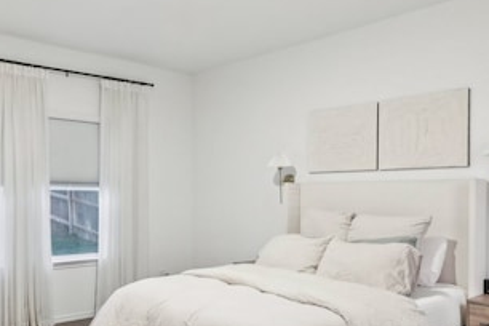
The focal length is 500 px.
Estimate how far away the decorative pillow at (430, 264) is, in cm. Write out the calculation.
Opposite edges: (433, 236), (430, 286)
Physical span ~ 35.5 cm
Span in the image = sqrt((433 - 430)**2 + (286 - 236)**2) = 50 px
Depth = focal length * physical span / span in the image = 500 * 35.5 / 50 = 355.0 cm
